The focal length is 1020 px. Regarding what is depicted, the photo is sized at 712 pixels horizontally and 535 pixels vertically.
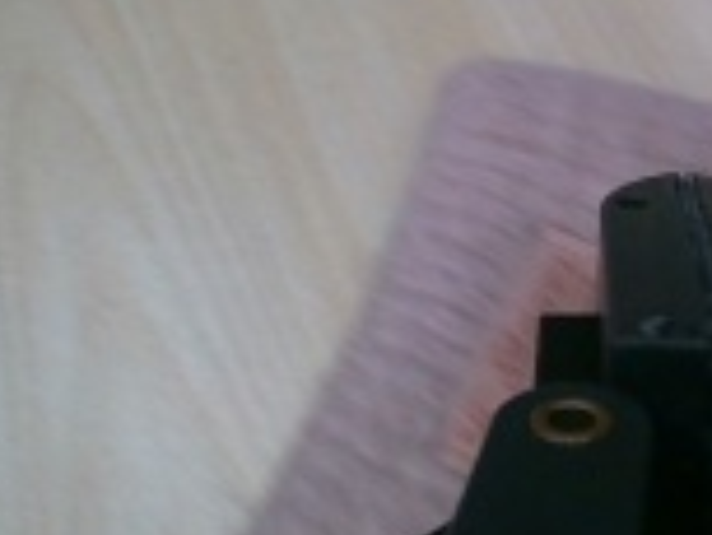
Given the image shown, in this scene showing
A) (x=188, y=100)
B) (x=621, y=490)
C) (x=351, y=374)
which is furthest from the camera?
(x=188, y=100)

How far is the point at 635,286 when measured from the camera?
3.12 inches

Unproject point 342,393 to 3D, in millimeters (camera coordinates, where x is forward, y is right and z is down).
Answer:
(141, -1, 17)

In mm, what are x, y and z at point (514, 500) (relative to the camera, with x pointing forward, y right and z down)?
(62, 10, 14)

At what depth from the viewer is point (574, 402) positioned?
2.74 inches

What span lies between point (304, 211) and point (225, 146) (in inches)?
0.70

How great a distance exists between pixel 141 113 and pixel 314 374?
0.05m

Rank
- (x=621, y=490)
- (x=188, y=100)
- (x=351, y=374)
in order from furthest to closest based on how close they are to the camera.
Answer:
(x=188, y=100) → (x=351, y=374) → (x=621, y=490)

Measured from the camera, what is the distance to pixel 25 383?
156 mm

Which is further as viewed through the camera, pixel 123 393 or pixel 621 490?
pixel 123 393

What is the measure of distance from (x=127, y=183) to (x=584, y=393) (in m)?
0.11

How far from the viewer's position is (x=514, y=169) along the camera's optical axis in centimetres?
14.5

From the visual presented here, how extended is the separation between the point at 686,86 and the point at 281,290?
0.216ft

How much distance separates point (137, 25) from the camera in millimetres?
175

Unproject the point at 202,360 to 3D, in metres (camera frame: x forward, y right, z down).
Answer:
(0.149, -0.020, 0.013)

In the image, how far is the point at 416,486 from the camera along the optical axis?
116 millimetres

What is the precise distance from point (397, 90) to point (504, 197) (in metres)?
0.03

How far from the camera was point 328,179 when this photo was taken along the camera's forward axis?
0.506 feet

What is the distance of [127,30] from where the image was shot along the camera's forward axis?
0.575 feet

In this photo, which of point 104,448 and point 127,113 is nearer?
point 104,448

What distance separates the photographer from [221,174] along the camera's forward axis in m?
0.16

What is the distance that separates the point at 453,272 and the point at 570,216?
0.060 ft
